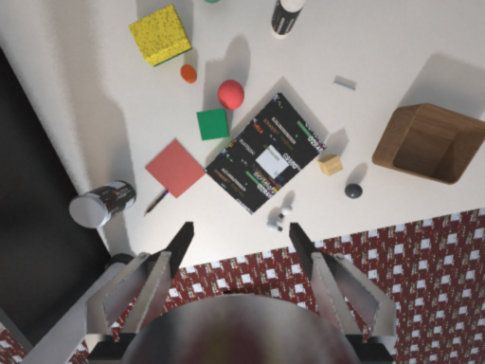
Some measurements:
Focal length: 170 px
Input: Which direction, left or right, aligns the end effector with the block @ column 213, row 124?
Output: left
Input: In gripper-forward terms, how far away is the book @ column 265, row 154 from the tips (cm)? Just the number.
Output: 26.3
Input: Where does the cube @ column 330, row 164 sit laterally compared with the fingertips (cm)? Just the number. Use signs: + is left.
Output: -20.6
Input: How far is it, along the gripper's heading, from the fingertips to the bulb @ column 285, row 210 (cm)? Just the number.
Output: 25.9
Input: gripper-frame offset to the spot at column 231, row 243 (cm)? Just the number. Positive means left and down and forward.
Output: [3.1, 21.7, 28.2]
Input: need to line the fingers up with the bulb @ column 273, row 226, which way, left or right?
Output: right
